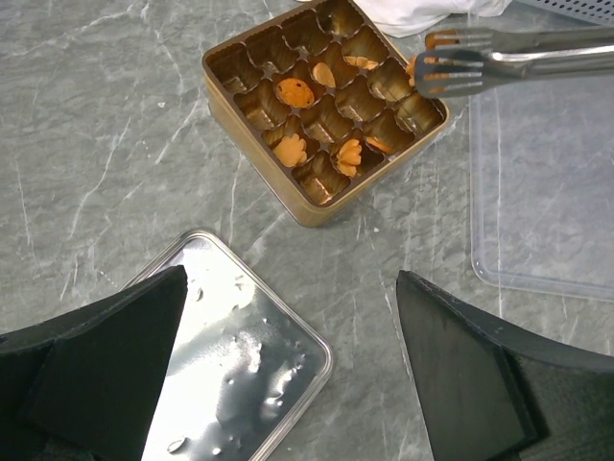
How far past the fingertips, in the pointing direction, is the metal tray @ <250, 365>? Reply in plain English. Moving straight along its axis, the tool tip reaches the level of the metal tray @ <250, 365> after 0.040 m.
How far past the fingertips, in the pointing direction, is the square golden-brown divided tin @ <369, 106>? Reply in plain English. Moving straight along its axis, the tool tip reaches the level of the square golden-brown divided tin @ <369, 106> after 0.262 m.
Tell me the sideways offset of the square golden-brown divided tin @ <369, 106> relative to the end effector. Reply in plain English. The TCP must translate sideways to align with the square golden-brown divided tin @ <369, 106>, by 0.068 m right.
Give the horizontal offset in the image from the fingertips to the metal tray @ <250, 365>. Reply in plain English. The lateral move that lines the hand up with the metal tray @ <250, 365> is 0.044 m left.
